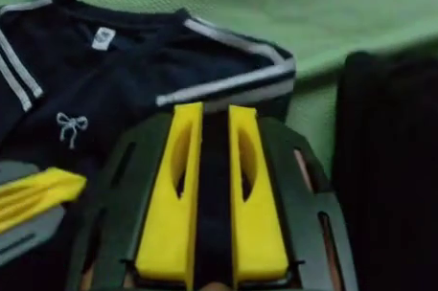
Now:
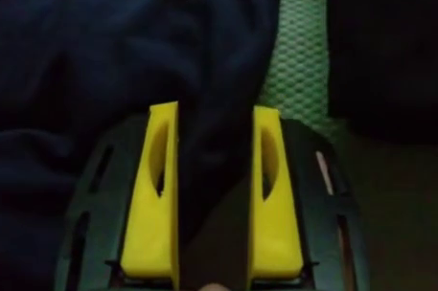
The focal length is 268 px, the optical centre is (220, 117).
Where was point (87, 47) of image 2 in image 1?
out of view
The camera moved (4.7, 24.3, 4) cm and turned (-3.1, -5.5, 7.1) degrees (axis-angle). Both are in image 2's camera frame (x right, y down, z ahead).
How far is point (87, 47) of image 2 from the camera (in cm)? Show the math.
Match in image 1: out of view, so can't triangulate
Estimated depth ≈ 19.3 cm
